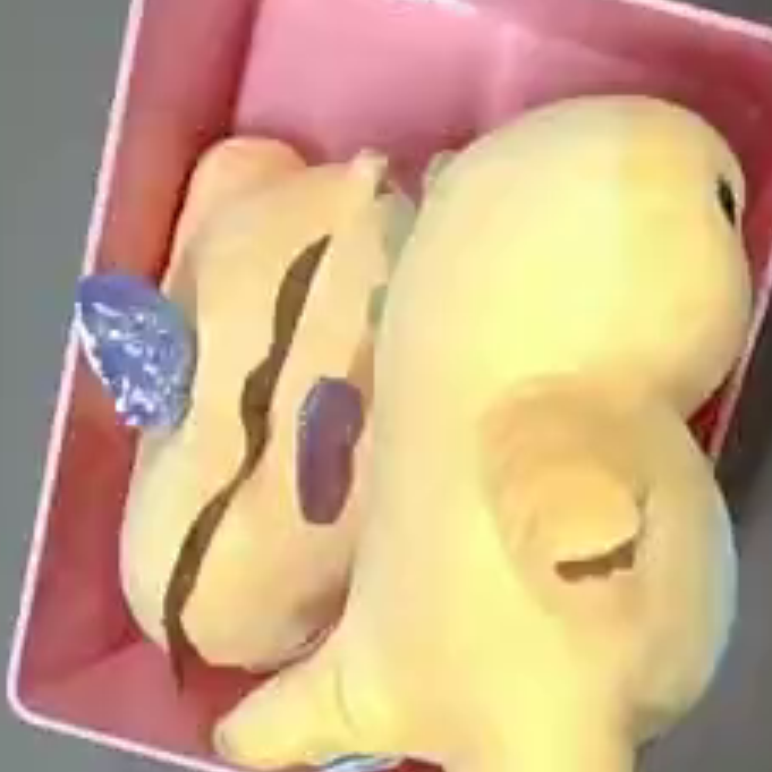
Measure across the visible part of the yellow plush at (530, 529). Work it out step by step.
Physical size ≈ 22.6 cm
Opposite edges: (441, 764), (690, 116)
Size in the image = √((690 − 441)² + (764 − 116)²) = 694 px
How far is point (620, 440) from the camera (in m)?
0.393
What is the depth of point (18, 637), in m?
0.514
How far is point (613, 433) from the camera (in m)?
0.394
